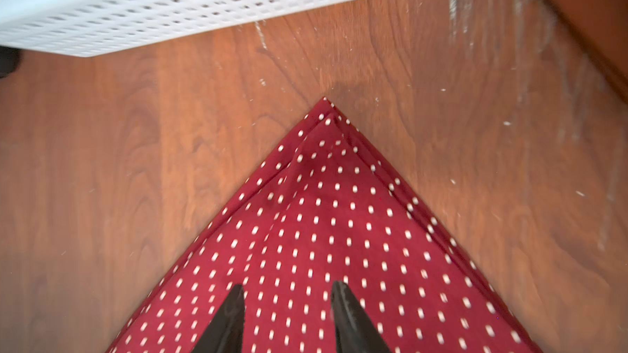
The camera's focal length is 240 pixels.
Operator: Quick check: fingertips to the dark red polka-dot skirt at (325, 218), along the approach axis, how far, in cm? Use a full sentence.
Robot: The along-axis distance from the fingertips to the dark red polka-dot skirt at (325, 218) works out to 7.9 cm.
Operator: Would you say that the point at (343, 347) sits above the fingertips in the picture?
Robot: No.
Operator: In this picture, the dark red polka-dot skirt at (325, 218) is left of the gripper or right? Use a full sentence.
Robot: The lateral correction needed for the dark red polka-dot skirt at (325, 218) is to the right.
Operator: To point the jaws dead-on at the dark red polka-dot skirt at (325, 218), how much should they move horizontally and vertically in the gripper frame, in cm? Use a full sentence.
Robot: The sideways and vertical offset from the gripper's axis to the dark red polka-dot skirt at (325, 218) is 2.1 cm to the right and 2.3 cm down.
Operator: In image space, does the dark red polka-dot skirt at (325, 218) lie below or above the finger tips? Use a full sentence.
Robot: The dark red polka-dot skirt at (325, 218) appears above the finger tips in the shot.
